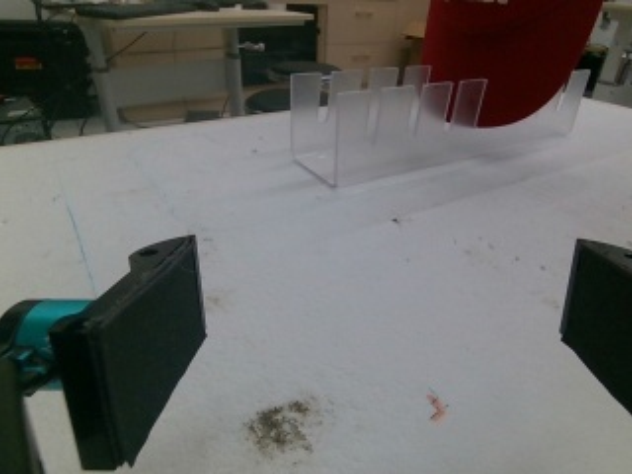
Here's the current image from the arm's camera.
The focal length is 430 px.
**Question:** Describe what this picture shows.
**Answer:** A robot gripper's two black fingers are over a marked white tabletop, with a clear slotted rack holding a red rounded object further back and a cluttered room behind.

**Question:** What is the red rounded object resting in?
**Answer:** A clear slotted rack

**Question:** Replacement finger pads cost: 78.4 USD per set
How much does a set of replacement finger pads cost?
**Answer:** A set of replacement finger pads costs 78.4 USD.

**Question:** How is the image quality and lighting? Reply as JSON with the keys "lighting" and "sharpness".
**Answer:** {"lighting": "dim indoor light", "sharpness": "slightly soft and grainy"}

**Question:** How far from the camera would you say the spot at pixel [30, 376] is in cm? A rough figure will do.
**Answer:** Roughly 7cm

